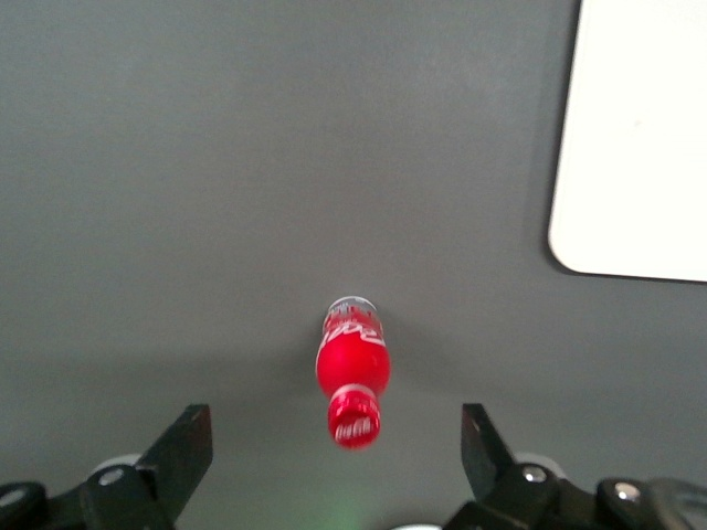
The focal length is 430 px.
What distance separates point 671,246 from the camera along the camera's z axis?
0.384 m

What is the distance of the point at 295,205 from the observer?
370mm

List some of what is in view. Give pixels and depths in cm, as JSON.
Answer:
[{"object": "tray", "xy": [635, 145], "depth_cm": 36.9}, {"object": "bottle", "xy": [354, 372], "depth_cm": 23.5}]

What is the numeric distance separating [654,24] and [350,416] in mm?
401

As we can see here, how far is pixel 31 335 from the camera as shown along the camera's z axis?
0.381 metres

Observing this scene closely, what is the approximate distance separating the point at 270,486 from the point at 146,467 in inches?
13.77

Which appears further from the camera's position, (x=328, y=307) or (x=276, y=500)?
(x=276, y=500)

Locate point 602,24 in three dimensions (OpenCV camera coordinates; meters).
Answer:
(0.204, -0.201, 0.352)

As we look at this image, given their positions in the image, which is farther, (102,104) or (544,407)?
(544,407)

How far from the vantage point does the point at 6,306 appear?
0.376 m

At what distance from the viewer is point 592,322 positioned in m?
0.396

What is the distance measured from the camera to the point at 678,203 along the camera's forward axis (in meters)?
0.378

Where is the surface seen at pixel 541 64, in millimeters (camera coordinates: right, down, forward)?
(155, -170, 357)

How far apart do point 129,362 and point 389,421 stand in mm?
247

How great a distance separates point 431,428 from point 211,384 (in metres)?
0.212

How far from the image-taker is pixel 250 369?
393mm

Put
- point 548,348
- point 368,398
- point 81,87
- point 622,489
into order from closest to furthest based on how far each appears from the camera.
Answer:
point 622,489
point 368,398
point 81,87
point 548,348

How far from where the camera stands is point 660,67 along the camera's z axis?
0.359m
